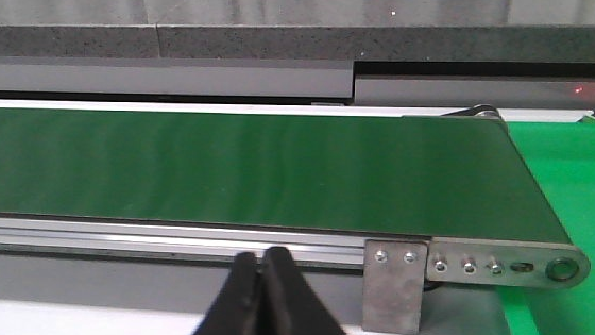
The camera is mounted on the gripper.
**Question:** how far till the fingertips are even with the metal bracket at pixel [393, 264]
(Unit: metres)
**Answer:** About 0.152m

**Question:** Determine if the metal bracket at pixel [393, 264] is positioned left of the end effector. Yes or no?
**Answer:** No

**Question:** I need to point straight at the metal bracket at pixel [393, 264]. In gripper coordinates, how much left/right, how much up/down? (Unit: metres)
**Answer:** Right 0.071m / down 0.092m

